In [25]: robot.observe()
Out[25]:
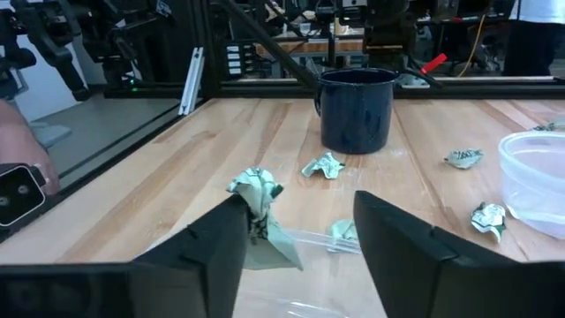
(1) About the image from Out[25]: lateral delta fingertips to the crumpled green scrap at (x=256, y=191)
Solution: Left 0.7 inches.
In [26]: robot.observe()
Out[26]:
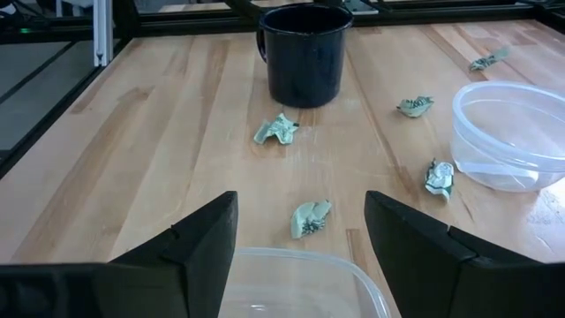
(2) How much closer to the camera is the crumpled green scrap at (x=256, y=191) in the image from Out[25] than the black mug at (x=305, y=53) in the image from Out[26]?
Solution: 7.4 inches.
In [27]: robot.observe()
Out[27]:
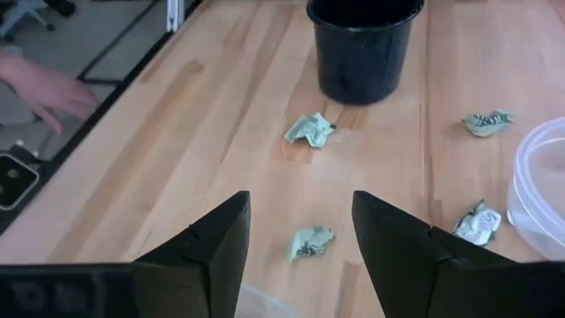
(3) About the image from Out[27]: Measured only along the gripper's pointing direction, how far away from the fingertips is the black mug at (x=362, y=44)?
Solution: About 6.5 inches.
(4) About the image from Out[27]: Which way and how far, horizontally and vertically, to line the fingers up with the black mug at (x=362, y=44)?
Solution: Right 2.3 inches and up 2.3 inches.
